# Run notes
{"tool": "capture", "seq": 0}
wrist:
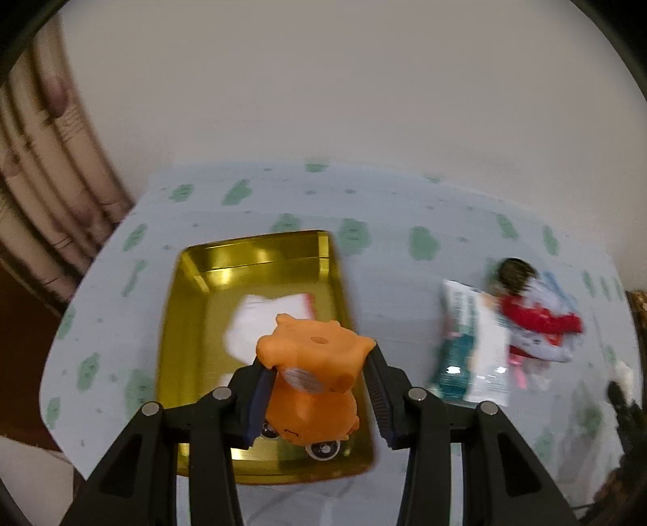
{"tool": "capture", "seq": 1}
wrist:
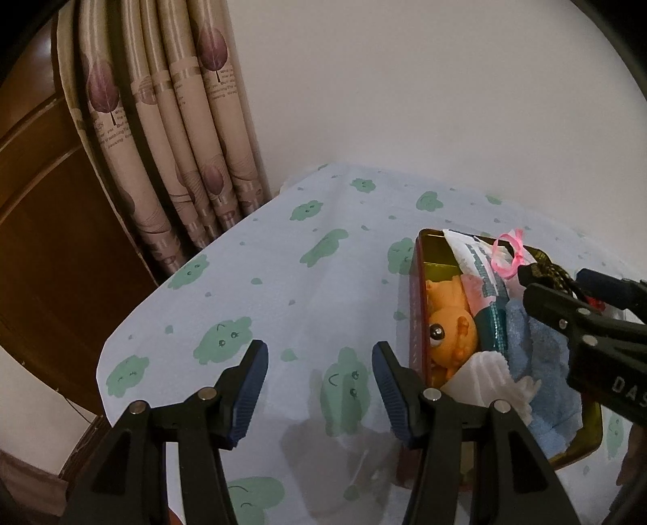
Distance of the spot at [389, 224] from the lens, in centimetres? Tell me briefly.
32.6 centimetres or so.
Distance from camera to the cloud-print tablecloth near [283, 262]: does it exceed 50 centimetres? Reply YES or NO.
NO.
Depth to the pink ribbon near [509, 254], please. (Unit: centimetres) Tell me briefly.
Close to 17.1 centimetres.
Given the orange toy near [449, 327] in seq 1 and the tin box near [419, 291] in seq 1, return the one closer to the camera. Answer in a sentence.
It looks like the orange toy is nearer.
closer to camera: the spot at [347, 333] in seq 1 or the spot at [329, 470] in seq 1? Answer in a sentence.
I'd say the spot at [329, 470] in seq 1.
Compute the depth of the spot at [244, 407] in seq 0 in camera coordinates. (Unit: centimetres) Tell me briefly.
7.0 centimetres, roughly.
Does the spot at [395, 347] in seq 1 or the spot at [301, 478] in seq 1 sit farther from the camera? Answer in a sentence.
My answer is the spot at [395, 347] in seq 1.
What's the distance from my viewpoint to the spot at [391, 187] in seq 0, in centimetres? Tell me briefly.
Roughly 36.6 centimetres.
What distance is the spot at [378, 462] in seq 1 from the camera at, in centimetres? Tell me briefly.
Around 13.0 centimetres.
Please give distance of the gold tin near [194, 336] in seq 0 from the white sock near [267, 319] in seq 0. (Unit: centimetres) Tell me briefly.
About 9.8 centimetres apart.
